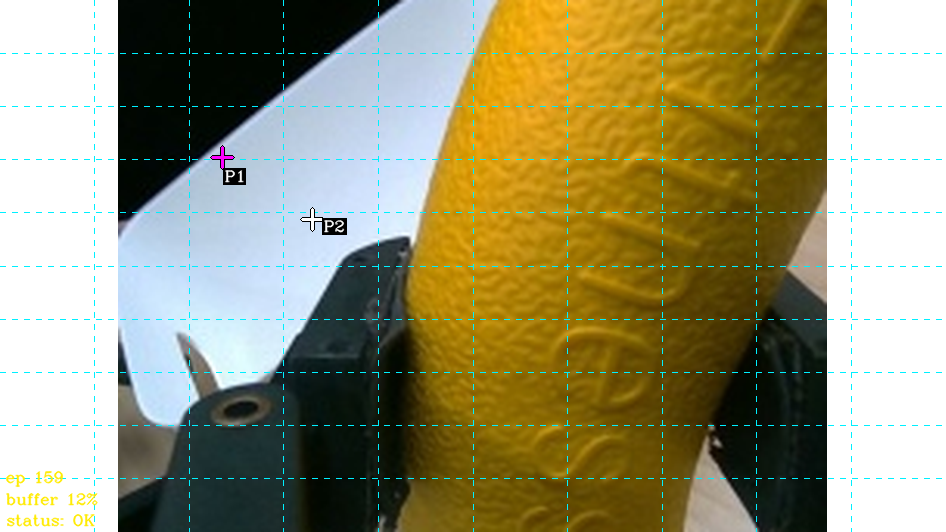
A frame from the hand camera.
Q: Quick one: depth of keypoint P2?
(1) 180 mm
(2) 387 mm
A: 2
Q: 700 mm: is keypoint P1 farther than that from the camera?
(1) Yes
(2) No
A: 2
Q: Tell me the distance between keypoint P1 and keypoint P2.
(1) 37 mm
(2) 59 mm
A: 2
